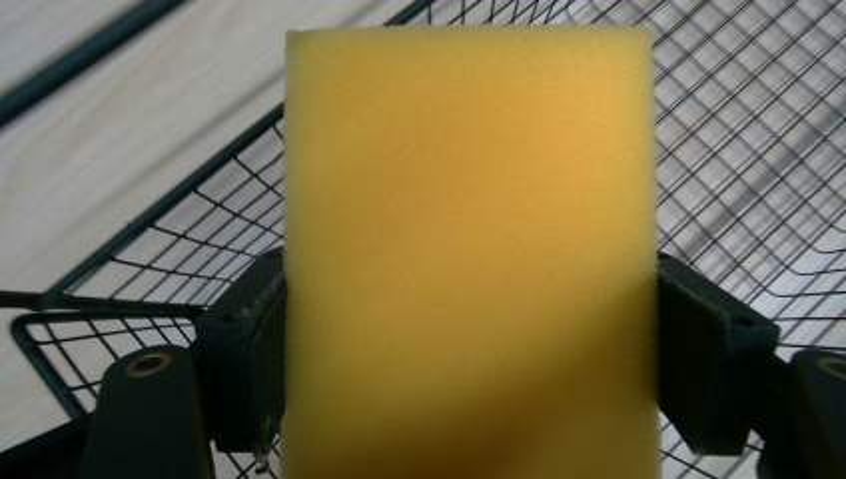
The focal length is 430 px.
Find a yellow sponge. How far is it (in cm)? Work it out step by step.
Position in the image: (471, 168)
Edges: (286, 253), (653, 253)
Span in the image = 653 - 286 = 367 px
Actual span ≈ 6.4 cm
Distance = focal length × actual span / span in the image = 430 × 6.4 / 367 = 7.5 cm
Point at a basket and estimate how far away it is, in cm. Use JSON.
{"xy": [751, 54], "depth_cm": 18.7}
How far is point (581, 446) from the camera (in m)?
0.073
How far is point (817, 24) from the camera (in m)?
0.189
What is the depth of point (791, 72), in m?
0.186
